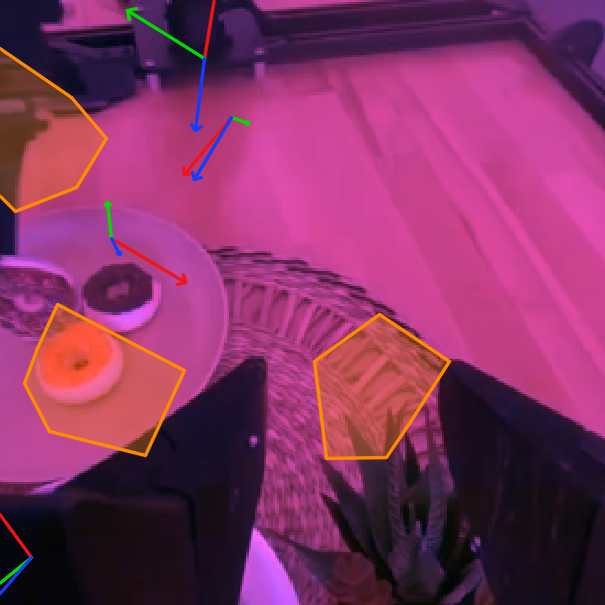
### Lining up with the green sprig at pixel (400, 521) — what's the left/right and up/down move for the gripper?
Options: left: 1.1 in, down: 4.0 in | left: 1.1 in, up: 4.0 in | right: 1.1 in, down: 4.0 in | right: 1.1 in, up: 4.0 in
right: 1.1 in, down: 4.0 in

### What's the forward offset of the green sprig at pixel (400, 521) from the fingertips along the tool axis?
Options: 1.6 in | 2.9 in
2.9 in

